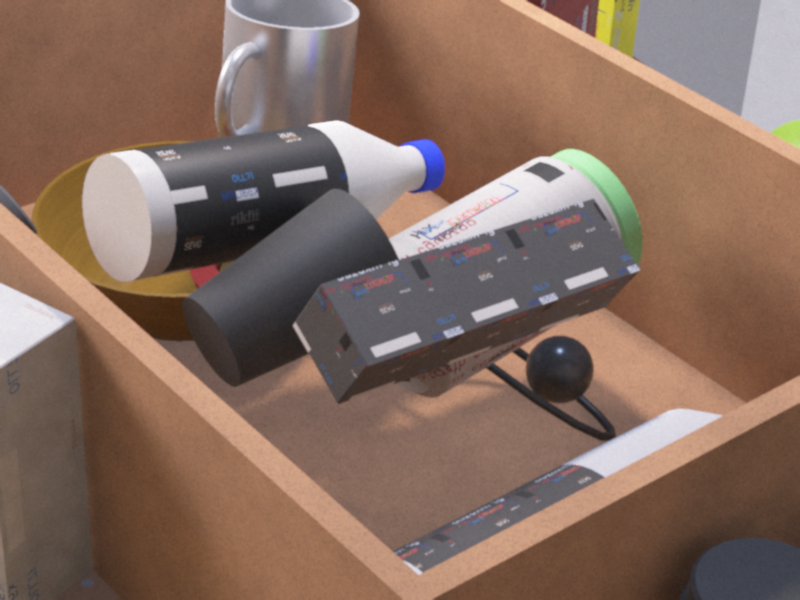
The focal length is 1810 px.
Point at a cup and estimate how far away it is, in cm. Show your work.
Location: (281, 286)
Edges: (204, 357), (380, 226)
Size in pixels = sqrt((380 - 204)^2 + (357 - 226)^2) = 219 px
Real size: about 11.3 cm
Depth = focal length * real size / size in pixels = 1810 * 11.3 / 219 = 93.4 cm
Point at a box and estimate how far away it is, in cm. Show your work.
Location: (462, 299)
Edges: (447, 244), (485, 350)
Size in pixels = sqrt((485 - 447)^2 + (350 - 244)^2) = 113 px
Real size: about 5.8 cm
Depth = focal length * real size / size in pixels = 1810 * 5.8 / 113 = 92.9 cm
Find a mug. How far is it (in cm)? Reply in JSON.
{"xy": [285, 64], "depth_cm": 111.3}
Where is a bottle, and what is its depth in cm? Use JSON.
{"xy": [237, 192], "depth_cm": 94.0}
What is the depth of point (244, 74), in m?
1.125
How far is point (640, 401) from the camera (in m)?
1.079
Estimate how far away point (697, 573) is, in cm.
78.2
